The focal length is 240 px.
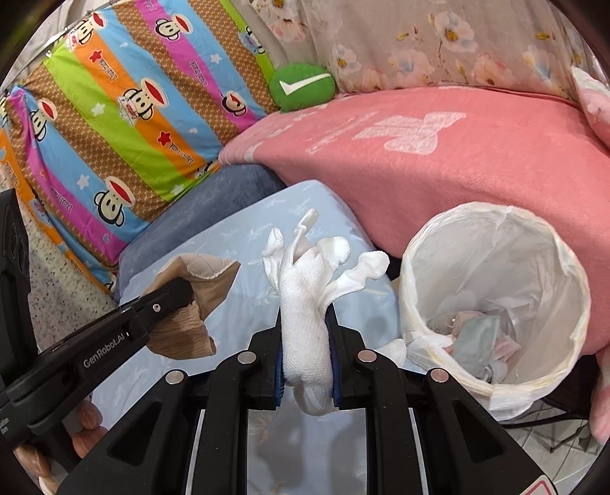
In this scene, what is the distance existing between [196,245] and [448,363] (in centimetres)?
54.4

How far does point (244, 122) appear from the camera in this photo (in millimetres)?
1040

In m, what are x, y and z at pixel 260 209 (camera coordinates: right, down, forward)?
(-0.103, -0.104, 0.515)

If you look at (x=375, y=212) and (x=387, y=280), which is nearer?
(x=387, y=280)

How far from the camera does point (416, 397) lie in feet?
0.20

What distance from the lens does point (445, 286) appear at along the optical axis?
348 mm

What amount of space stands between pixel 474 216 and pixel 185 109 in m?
1.12

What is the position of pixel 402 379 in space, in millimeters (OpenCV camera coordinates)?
(31, 40, 65)

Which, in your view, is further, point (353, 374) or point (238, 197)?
point (238, 197)

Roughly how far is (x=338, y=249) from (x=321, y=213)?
28.6cm

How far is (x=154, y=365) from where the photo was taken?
304mm

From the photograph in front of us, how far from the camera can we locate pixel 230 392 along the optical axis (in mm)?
60

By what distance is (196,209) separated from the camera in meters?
0.76

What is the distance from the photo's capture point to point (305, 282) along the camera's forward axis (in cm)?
10.5

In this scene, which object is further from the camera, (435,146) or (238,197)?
(238,197)

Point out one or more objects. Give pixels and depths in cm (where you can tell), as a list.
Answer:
- striped monkey-print pillow (126,114)
- white plastic bag (496,297): 31.7 cm
- white knit glove (305,305): 9.7 cm
- green round cushion (303,86): 99.2 cm
- tan stocking (198,305): 15.3 cm

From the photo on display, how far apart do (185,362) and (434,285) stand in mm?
396

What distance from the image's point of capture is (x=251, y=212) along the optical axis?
52.4 cm
